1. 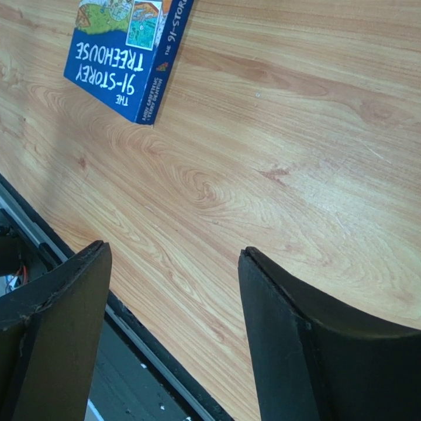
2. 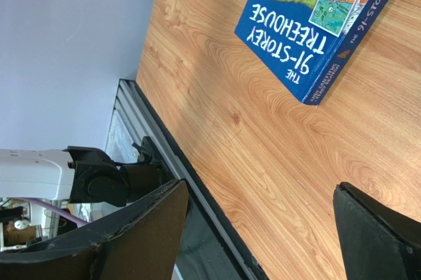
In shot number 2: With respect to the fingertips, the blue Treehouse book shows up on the right side of the frame.
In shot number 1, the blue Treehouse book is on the left.
